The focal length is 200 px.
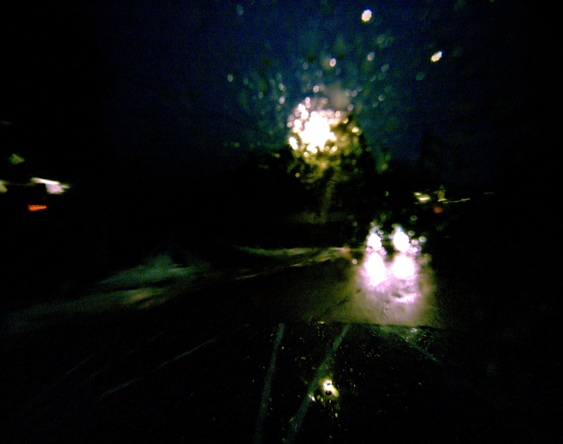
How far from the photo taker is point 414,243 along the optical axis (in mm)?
10460

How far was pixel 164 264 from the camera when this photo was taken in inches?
329

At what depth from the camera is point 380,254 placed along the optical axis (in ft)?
33.3

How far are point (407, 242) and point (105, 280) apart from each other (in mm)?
12403

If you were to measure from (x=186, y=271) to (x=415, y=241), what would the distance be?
11.3m

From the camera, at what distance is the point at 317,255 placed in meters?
9.83

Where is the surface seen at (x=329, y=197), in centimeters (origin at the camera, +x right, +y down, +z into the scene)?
(303, -175, 1274)

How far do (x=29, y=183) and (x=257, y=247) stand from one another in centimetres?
1000

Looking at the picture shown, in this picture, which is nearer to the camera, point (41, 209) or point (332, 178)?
point (41, 209)

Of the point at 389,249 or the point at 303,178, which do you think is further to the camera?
the point at 303,178

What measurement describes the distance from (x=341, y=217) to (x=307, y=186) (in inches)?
127

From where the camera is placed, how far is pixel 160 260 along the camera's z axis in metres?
9.29

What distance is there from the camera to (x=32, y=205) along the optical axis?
477 cm

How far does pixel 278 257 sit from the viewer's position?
9.65 meters

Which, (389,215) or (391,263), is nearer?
(391,263)

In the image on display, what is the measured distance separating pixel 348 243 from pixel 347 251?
179 inches

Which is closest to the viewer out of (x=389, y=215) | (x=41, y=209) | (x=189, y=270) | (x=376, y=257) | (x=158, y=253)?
(x=41, y=209)

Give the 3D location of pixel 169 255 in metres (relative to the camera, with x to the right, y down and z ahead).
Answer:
(-6.43, 1.81, 11.27)

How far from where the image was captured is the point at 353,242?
48.1 feet

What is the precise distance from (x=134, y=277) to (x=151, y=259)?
4073 mm

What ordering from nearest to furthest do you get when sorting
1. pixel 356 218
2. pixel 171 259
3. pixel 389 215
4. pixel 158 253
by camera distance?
pixel 171 259
pixel 158 253
pixel 356 218
pixel 389 215

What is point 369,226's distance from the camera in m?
16.4

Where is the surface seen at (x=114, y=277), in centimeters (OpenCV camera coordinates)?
(-475, 151, 557)
